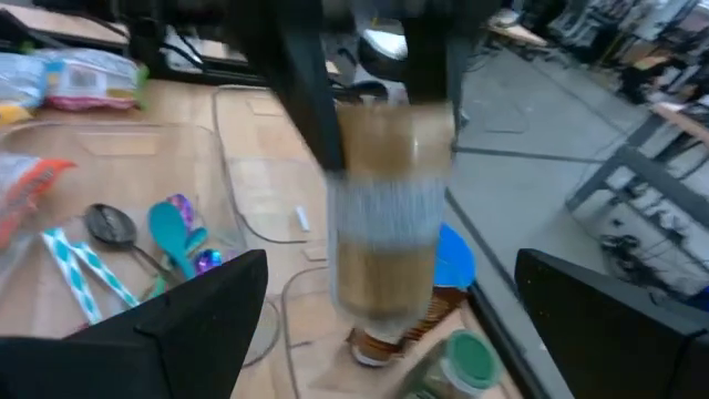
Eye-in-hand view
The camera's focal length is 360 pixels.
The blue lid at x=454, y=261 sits 0.449 meters from the camera.
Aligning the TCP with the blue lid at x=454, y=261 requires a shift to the right.
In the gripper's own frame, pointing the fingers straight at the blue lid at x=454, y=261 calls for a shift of 0.112 meters right and 0.170 meters down.
